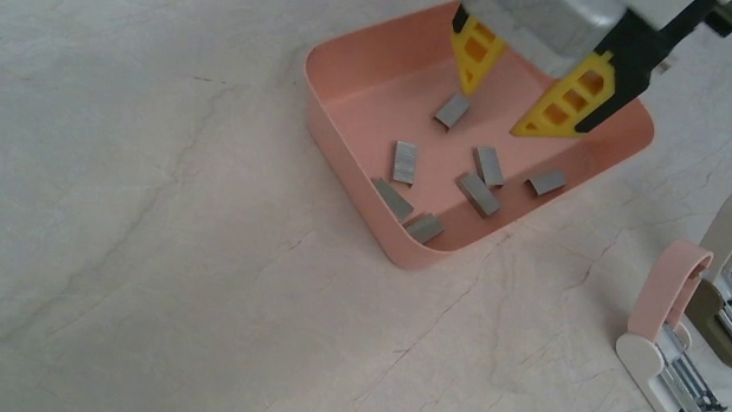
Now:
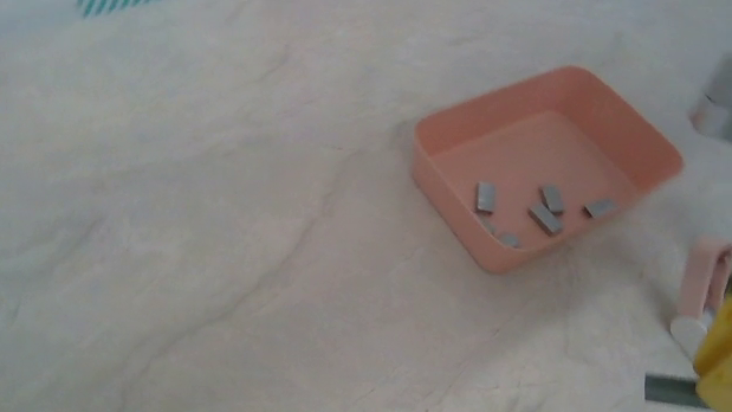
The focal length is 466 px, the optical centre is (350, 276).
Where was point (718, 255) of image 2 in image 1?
[693, 269]
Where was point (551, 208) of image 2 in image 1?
[487, 181]
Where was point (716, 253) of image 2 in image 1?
[691, 268]
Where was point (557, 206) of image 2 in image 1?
[495, 178]
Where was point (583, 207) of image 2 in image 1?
[527, 181]
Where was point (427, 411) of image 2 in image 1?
out of view
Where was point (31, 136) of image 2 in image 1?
out of view
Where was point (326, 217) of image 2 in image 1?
[180, 183]
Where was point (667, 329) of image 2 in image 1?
[612, 346]
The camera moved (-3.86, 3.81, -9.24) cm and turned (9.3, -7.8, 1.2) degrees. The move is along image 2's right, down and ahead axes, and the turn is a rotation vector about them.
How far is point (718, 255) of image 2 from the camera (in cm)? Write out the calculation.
Match in image 1: (693, 269)
Lens distortion: small
Corrected for the turn = (693, 269) rotated by (-9.3, 7.8, -1.2) degrees = (807, 340)
Disparity in x = 807 - 718 = 89 px
Pixels from centre = 807 - 350 = 457 px
Depth = (focal length · move right - pixels from centre · move ahead) / disparity = (466 · (-3.86) - 457 · (-9.24)) / 89 = (-1798.76 - (-4222.68)) / 89 = 2423.92 / 89 = 27.2 cm
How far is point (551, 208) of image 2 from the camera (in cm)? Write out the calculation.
Match in image 1: (487, 181)
Lens distortion: small
Corrected for the turn = (487, 181) rotated by (-9.3, 7.8, -1.2) degrees = (554, 252)
Disparity in y = 252 - 208 = 44 px
Pixels from centre = 252 - 276 = -24 px
Depth = (focal length · move down - pixels from centre · move ahead) / disparity = (466 · 3.81 - (-24) · (-9.24)) / 44 = (1775.46 - 221.76) / 44 = 1553.7 / 44 = 35.3 cm
